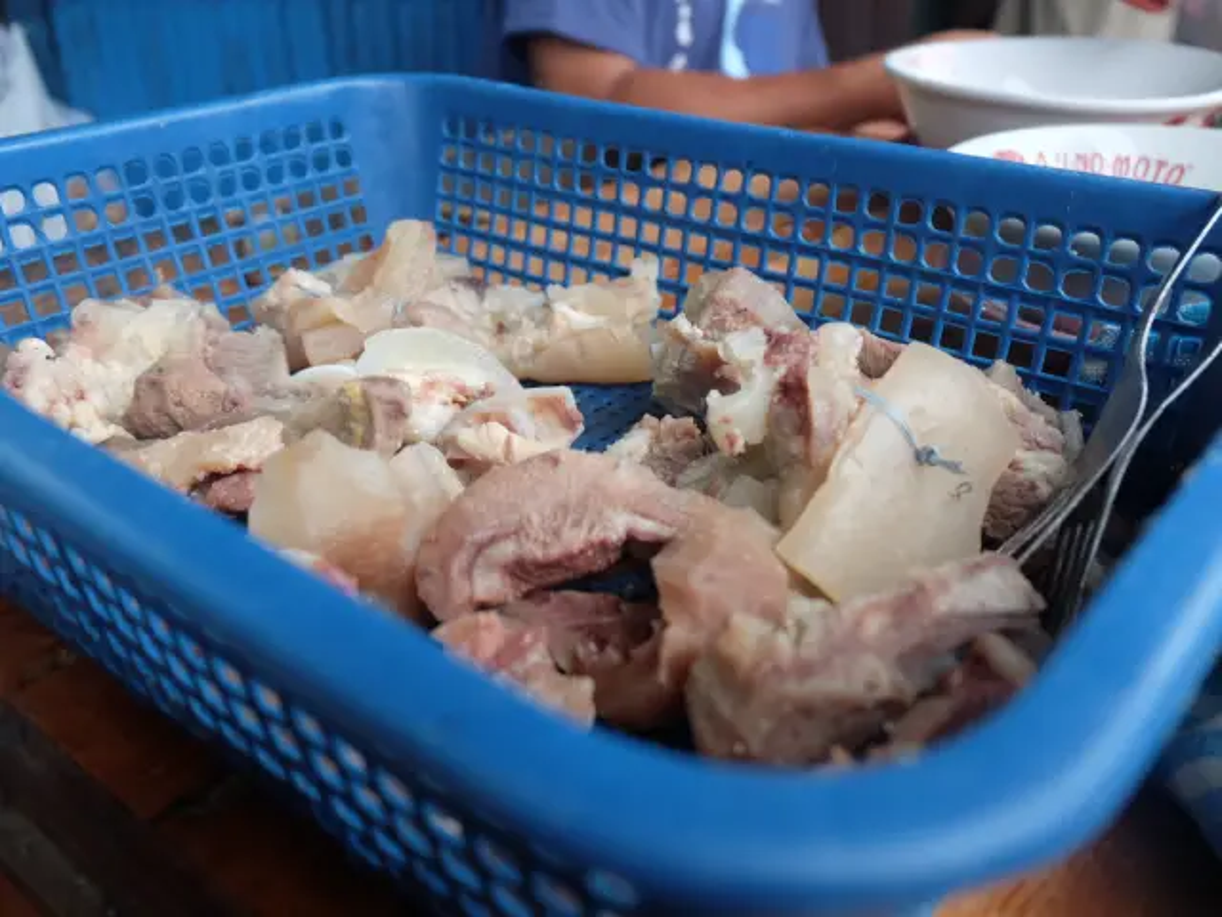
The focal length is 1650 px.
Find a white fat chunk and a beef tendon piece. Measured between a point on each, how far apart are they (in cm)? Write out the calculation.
White fat chunk: at (902, 491), depth ≈ 40.8 cm
Beef tendon piece: at (844, 661), depth ≈ 34.8 cm
Offset in the image plane ≈ 4.1 cm
Depth offset = 40.8 − 34.8 = 6.0 cm
Distance = √(offset in the image plane² + depth offset²) = √(4.1² + 6.0²) = 7.3 cm
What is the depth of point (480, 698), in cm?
27.1
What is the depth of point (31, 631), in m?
0.429
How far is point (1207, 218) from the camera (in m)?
0.450
